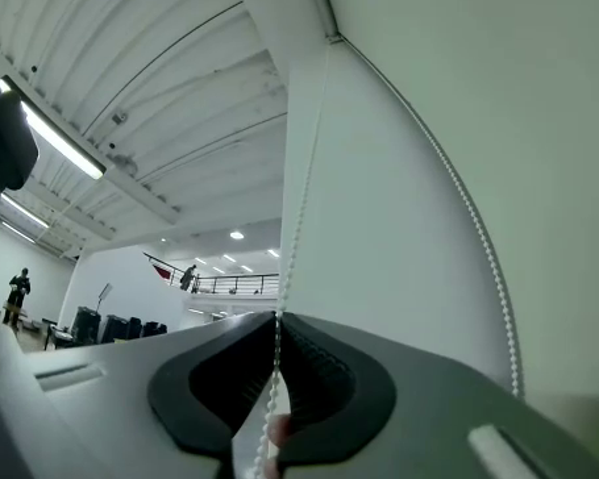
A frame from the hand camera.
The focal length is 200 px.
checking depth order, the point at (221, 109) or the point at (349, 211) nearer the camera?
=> the point at (349, 211)
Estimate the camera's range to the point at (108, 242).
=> about 248.6 cm
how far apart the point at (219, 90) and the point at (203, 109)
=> about 19.2 cm
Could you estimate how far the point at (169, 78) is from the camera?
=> about 81.4 cm
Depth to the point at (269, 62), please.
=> about 82.1 cm
